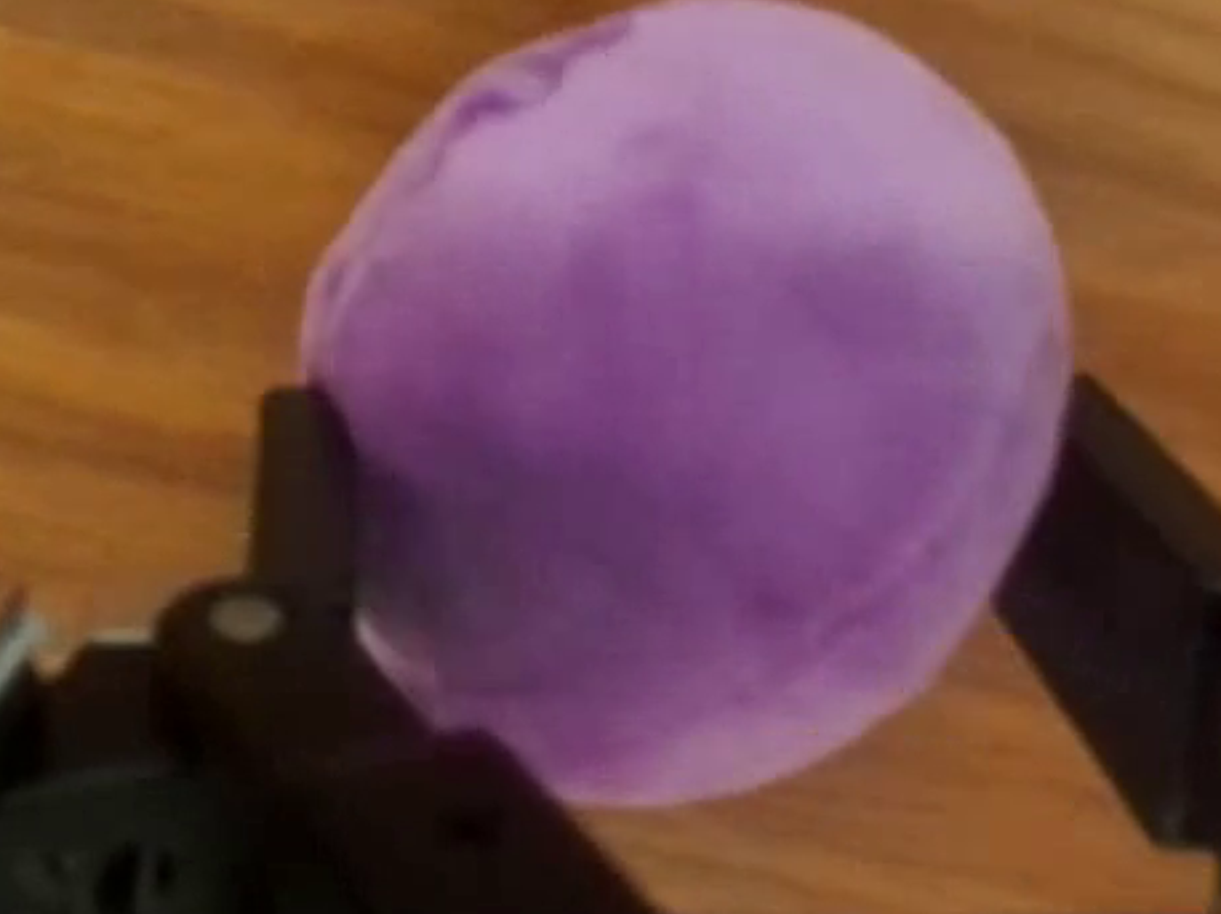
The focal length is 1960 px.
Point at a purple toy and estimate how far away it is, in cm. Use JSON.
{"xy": [686, 318], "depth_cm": 14.5}
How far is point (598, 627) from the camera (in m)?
0.15
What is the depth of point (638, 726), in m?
0.15
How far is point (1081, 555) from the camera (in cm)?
15.5
